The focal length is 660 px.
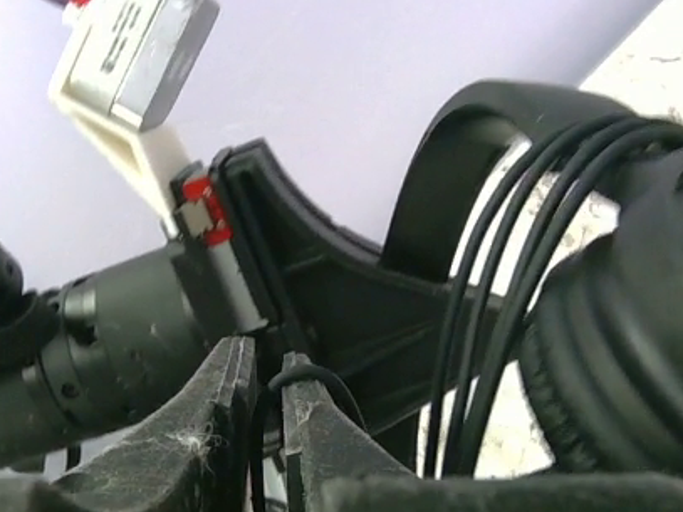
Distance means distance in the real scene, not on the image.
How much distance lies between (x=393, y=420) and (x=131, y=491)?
0.158 metres

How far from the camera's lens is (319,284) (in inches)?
8.28

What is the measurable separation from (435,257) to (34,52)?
46.4 centimetres

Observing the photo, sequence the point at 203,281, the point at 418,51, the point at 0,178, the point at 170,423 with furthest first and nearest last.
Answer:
the point at 418,51 > the point at 0,178 > the point at 203,281 > the point at 170,423

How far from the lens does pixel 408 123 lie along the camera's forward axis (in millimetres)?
669

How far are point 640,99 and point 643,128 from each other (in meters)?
0.494

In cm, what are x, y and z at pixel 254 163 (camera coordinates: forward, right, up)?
(19.4, -2.6, 2.7)

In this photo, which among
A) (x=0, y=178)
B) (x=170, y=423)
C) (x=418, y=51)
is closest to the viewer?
(x=170, y=423)

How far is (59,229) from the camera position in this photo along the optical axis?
61.7 cm

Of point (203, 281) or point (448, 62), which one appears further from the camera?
point (448, 62)

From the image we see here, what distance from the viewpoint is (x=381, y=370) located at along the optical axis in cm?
21.9

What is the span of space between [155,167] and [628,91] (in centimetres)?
51.3

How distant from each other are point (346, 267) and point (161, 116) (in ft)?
0.238

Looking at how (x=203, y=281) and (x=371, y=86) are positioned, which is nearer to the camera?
(x=203, y=281)

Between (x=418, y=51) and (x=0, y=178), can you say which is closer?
(x=0, y=178)

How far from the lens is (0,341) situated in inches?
7.59

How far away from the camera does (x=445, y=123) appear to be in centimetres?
18.3

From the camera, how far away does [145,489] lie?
72 millimetres

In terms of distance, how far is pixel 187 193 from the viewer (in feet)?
0.613

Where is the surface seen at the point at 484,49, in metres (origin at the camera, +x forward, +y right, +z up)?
(0.657, 0.138, 0.200)

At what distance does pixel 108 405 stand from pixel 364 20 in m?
0.497

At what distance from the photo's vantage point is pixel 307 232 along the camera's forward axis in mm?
202

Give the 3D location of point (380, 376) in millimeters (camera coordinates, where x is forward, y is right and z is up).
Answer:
(219, 13, -40)
